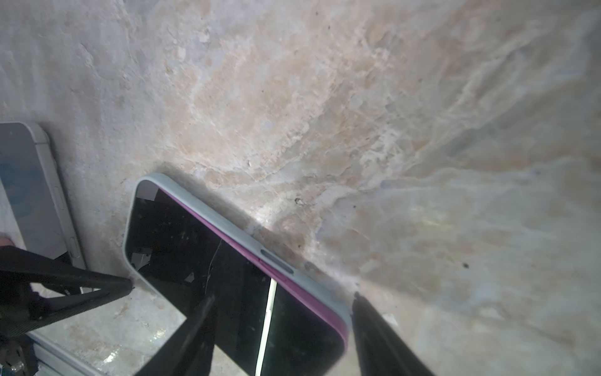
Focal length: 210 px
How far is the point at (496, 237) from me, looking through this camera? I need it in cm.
I'd say 8.8 centimeters.
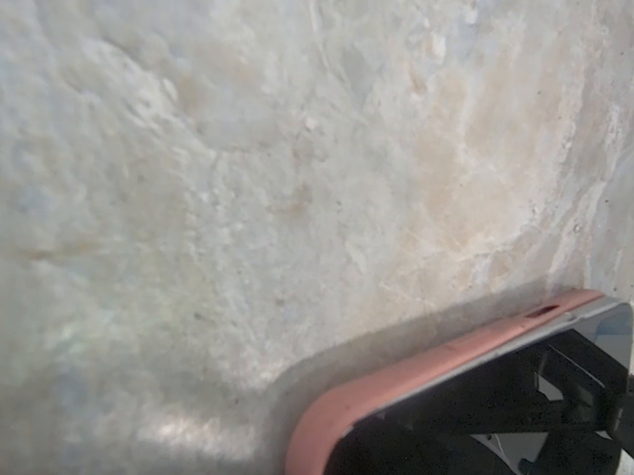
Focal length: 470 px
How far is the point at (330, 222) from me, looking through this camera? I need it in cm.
I'd say 10.9 centimeters.
